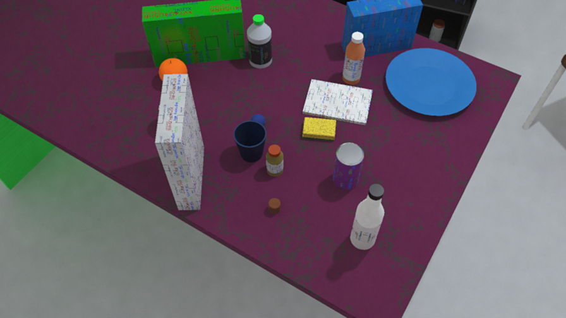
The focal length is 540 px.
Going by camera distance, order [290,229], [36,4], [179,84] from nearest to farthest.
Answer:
[179,84]
[290,229]
[36,4]

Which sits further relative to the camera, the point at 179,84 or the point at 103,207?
the point at 103,207

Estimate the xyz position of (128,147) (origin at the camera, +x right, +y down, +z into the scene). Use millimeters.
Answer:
(-415, -31, 1437)

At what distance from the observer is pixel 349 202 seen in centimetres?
134.2

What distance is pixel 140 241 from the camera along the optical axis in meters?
2.22

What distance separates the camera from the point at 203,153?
1412 mm

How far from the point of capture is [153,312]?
2.06 m

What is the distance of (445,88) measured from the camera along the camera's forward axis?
5.066ft

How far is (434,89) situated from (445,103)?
56 millimetres

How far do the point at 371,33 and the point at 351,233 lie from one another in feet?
2.00

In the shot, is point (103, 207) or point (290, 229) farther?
point (103, 207)

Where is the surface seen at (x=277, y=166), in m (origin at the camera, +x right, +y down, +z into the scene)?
(-0.014, 0.020, 1.349)

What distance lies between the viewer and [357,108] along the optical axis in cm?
149.5

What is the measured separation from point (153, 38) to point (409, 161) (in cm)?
78.2

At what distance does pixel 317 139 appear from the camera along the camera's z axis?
1.45 m

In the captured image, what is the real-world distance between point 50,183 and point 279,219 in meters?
1.47

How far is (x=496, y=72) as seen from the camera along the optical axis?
158.1 centimetres

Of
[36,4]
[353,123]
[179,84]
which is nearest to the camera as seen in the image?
[179,84]

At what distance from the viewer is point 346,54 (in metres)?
1.48

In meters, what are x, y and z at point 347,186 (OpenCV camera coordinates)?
(0.161, 0.069, 1.345)

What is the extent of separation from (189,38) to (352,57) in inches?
18.31

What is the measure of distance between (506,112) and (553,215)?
56.2 centimetres

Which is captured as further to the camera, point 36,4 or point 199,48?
point 36,4
